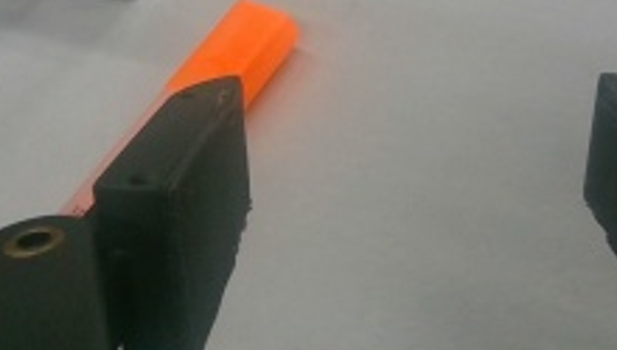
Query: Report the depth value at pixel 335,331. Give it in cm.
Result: Approximately 15.3 centimetres.
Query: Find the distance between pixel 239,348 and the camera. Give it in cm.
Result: About 15.8 centimetres from the camera.
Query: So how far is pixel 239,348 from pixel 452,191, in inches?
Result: About 2.7 inches, straight-line.
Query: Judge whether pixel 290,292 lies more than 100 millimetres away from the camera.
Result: Yes
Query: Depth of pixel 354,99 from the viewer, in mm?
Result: The camera is 186 millimetres from pixel 354,99.
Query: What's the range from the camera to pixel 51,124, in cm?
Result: That's 21.3 centimetres.
